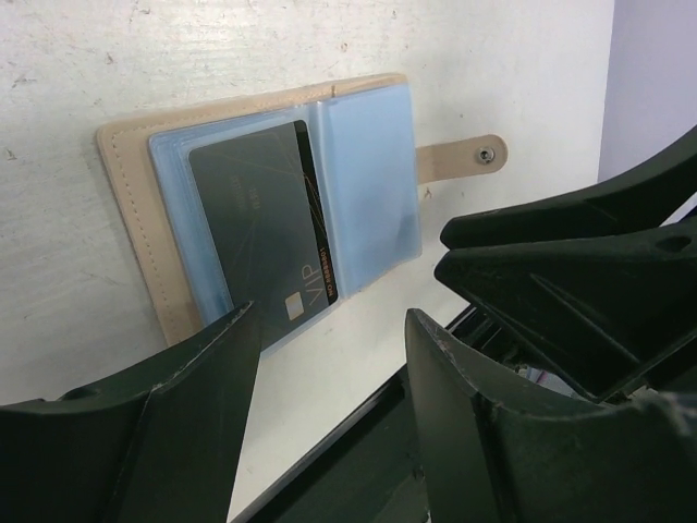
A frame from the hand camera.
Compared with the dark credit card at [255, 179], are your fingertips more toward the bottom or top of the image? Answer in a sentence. The fingertips are nearer the bottom of the image than the dark credit card at [255, 179].
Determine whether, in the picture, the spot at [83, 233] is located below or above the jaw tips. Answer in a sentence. In the picture, the spot at [83, 233] is above the jaw tips.
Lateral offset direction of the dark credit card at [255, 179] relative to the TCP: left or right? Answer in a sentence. The side of the gripper that the dark credit card at [255, 179] is on is the left.
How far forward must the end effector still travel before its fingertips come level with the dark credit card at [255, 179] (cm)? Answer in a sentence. Along the gripper's pointing direction, the dark credit card at [255, 179] lies ahead of the fingertips by 4.7 cm.
